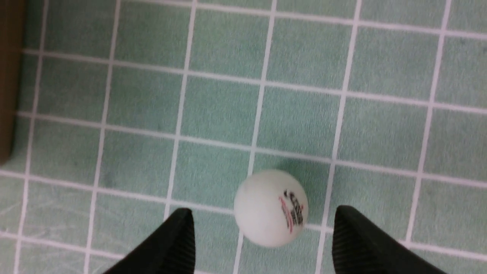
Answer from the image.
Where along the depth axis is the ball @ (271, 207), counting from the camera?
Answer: 6.8 in
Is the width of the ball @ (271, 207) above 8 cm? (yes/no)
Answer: no
